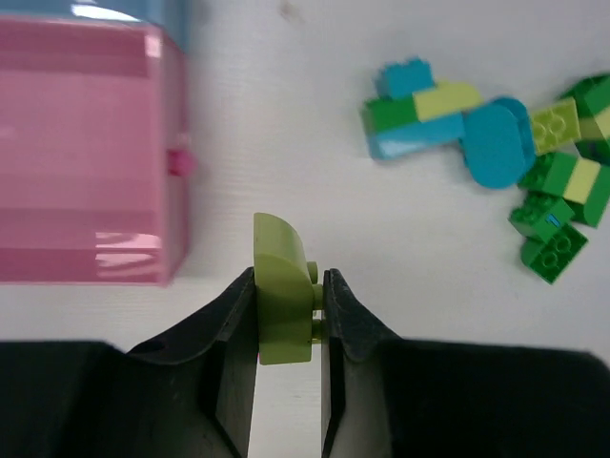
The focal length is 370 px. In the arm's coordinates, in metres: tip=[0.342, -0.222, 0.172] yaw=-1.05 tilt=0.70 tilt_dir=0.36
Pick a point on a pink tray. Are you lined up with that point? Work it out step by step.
Pink tray: at (93, 196)
Going straight down, the gripper lands at: (287, 277)
Offset right in the image: about -0.131 m
Offset up in the image: about 0.020 m
Image right, in the arm's axes = (cos(yaw), sin(yaw)) = (cos(-1.05), sin(-1.05)) = (0.498, -0.867)
Image up, in the arm's axes = (-sin(yaw), cos(yaw)) = (0.867, 0.498)
Move = offset right * image right + offset up * image up = -0.131 * (0.498, -0.867) + 0.020 * (0.867, 0.498) = (-0.048, 0.124) m
New position = tip + move = (0.342, -0.222) + (-0.048, 0.124) = (0.294, -0.098) m
Distance to move = sqrt((-0.048)^2 + 0.124^2) = 0.133 m
Lined up (within 0.02 m)? 0.133 >= 0.02, so no
